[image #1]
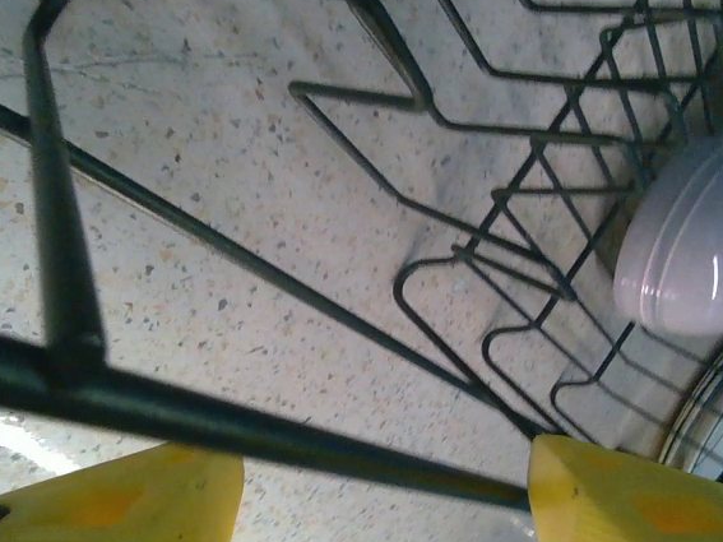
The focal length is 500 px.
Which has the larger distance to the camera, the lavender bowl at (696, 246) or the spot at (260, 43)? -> The lavender bowl at (696, 246)
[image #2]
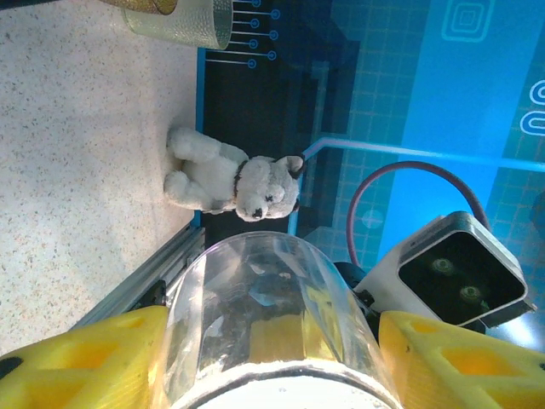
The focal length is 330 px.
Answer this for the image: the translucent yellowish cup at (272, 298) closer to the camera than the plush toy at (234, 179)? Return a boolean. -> True
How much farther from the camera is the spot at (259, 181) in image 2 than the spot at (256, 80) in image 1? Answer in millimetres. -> 376 millimetres
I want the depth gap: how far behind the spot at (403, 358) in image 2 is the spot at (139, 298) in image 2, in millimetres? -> 438 millimetres
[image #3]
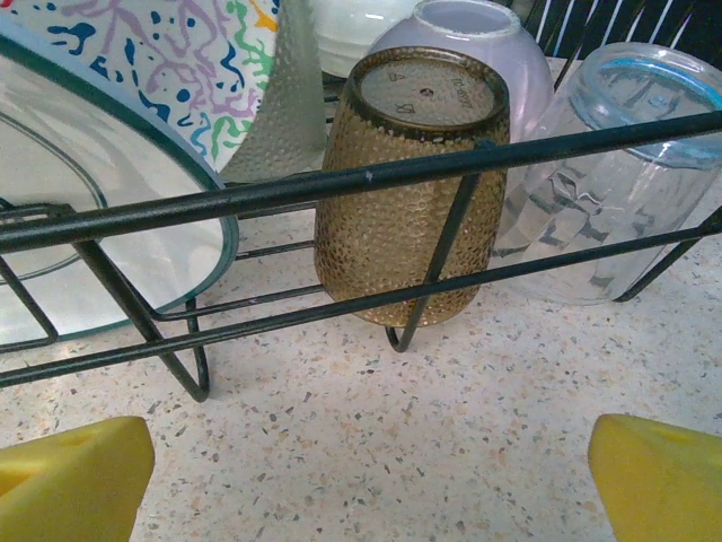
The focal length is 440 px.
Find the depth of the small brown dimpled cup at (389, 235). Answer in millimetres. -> 138 millimetres
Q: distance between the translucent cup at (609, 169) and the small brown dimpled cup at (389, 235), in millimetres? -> 77 millimetres
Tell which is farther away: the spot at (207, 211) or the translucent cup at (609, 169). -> The translucent cup at (609, 169)
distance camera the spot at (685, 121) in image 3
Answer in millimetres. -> 99 millimetres
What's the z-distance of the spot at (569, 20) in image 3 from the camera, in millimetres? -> 375 millimetres
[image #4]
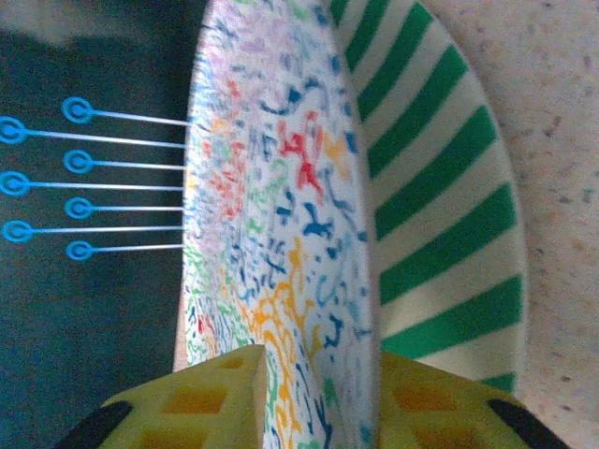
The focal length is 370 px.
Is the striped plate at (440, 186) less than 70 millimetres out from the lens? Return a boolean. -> False
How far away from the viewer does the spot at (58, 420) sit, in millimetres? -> 347 millimetres
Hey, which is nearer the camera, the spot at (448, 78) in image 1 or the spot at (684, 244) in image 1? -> The spot at (448, 78) in image 1
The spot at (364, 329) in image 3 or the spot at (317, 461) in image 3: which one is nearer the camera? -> The spot at (317, 461) in image 3
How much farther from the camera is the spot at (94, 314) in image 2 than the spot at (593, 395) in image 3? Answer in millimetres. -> 222 millimetres
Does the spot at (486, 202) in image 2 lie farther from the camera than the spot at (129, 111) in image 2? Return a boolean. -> True
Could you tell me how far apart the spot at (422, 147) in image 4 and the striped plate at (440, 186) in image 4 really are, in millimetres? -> 13 millimetres
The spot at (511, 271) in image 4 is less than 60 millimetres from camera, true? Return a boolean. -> False
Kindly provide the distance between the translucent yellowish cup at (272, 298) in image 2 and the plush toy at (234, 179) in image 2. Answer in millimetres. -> 470 millimetres
